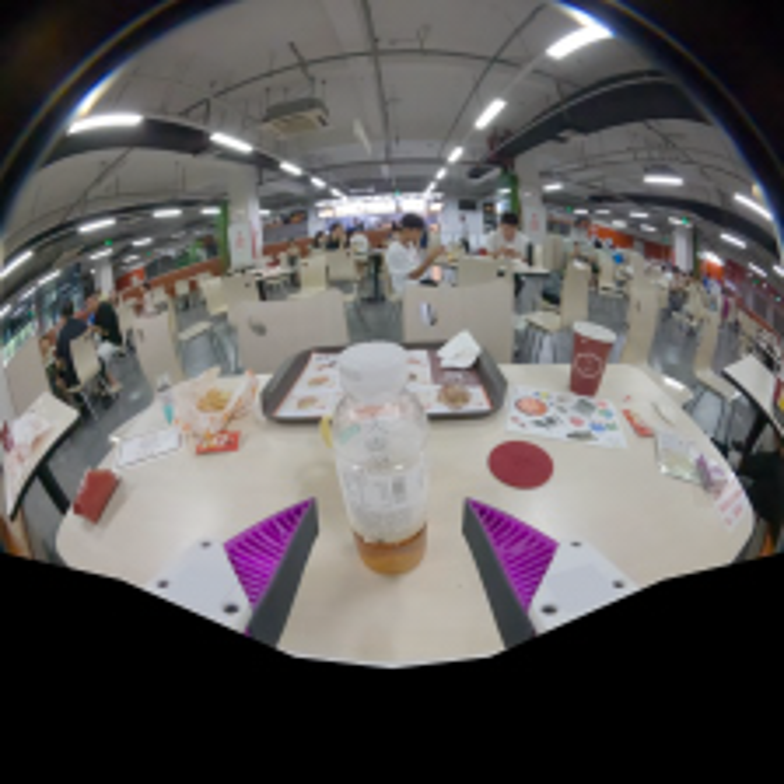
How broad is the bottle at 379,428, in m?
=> Best guess: 0.054 metres.
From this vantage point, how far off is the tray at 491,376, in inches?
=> I'd say 20.7 inches.
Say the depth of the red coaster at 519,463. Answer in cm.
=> Roughly 36.4 centimetres.
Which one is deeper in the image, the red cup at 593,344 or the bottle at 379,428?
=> The red cup is farther.
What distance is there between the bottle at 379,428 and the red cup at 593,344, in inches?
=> I'd say 18.0 inches.
